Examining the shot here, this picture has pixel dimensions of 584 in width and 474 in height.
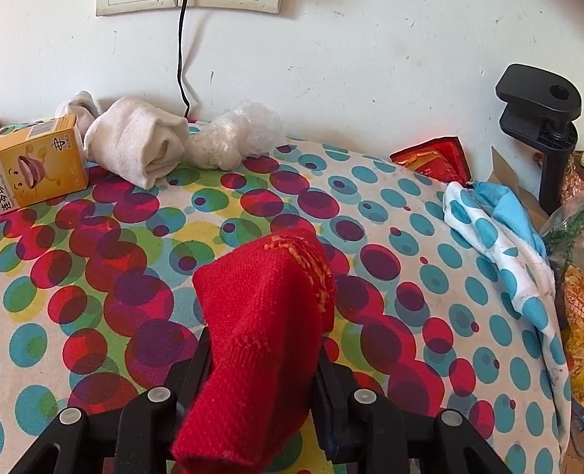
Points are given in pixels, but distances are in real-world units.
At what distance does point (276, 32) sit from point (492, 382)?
29.6 centimetres

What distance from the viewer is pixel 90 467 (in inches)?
1.75

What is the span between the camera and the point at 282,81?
0.241 m

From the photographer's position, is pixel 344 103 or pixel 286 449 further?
pixel 344 103

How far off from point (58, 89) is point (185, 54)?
0.522ft

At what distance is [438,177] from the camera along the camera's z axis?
0.926 ft

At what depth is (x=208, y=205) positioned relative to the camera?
0.185 meters

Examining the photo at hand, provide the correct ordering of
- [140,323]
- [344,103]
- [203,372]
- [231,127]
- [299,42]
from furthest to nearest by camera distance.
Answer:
[344,103]
[299,42]
[231,127]
[140,323]
[203,372]

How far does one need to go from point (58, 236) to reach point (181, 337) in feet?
0.352

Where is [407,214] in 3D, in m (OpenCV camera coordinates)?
(0.092, -0.019, 0.226)

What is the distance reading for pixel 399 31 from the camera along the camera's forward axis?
199 millimetres

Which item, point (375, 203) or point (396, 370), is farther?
point (375, 203)

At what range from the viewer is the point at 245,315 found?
0.248ft

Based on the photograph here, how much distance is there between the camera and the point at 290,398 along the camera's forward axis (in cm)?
8.1

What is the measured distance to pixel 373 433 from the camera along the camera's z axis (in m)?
0.060

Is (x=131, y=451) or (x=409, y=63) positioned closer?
(x=131, y=451)

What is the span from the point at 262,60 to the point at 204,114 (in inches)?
3.05

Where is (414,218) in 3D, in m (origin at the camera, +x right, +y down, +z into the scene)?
(0.098, -0.016, 0.225)

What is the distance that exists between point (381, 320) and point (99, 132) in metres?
0.211

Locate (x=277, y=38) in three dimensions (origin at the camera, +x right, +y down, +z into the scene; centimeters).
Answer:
(-0.7, -16.9, 21.3)

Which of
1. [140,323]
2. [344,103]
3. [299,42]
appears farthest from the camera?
[344,103]

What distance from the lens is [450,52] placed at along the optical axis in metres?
0.204

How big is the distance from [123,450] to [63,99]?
352 millimetres
